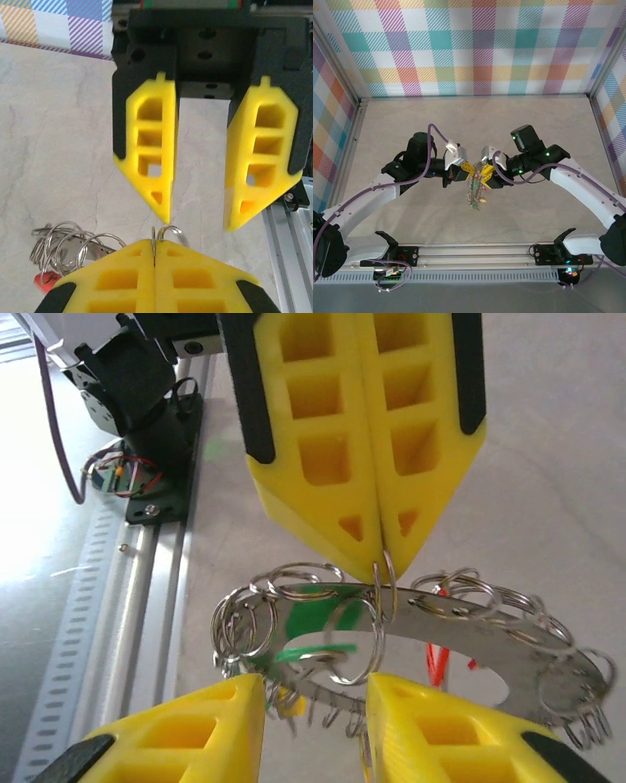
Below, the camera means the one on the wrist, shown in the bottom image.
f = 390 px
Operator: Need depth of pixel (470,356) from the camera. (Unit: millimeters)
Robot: I'd say 78 mm.
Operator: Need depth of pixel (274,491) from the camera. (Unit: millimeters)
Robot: I'd say 79 mm.
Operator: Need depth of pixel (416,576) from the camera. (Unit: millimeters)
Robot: I'd say 332 mm.
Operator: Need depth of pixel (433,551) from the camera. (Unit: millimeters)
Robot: I'd say 341 mm.
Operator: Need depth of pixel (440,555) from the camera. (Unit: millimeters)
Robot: I'd say 338 mm.
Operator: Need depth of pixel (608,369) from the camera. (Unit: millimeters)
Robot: I'd say 411 mm.
